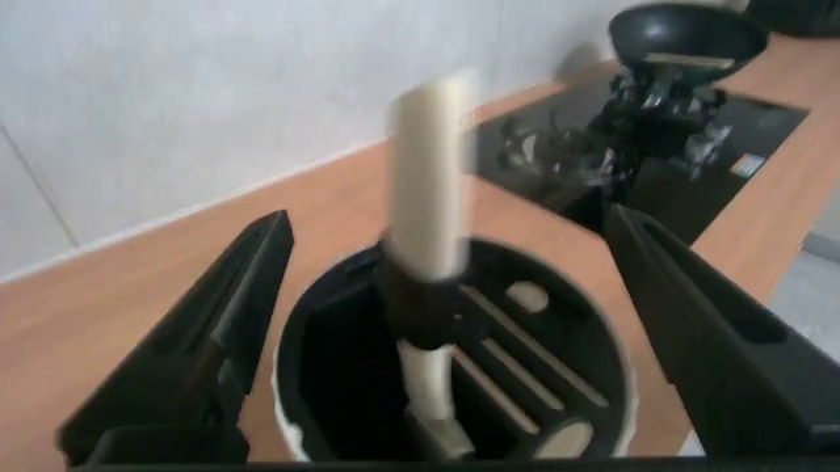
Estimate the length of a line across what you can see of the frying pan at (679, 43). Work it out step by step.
True span ≈ 27.5 cm
Edges: (610, 36), (760, 52)
Apparent span = √((760 − 610)² + (52 − 36)²) = 151 px
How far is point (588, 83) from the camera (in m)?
1.025
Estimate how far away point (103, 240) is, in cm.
51.6
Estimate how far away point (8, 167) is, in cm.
43.3
